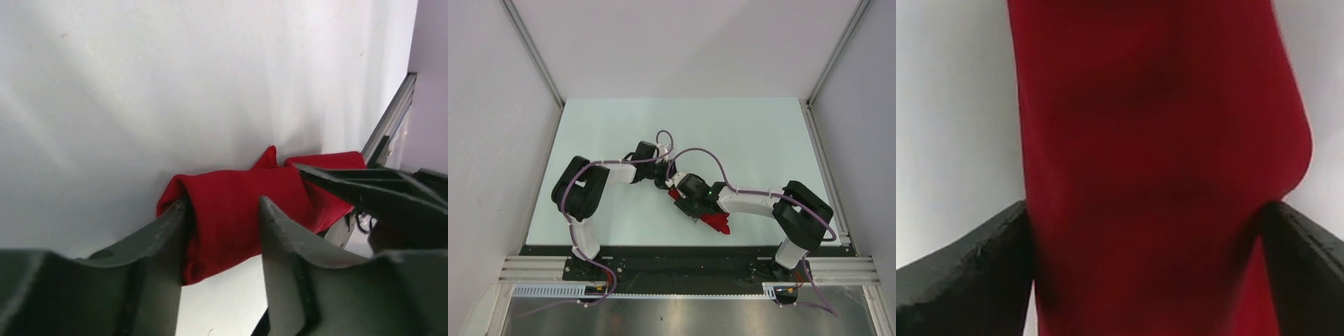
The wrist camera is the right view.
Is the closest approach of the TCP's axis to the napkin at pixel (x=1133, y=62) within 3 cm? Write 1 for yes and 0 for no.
0
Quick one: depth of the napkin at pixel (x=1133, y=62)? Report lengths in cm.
11
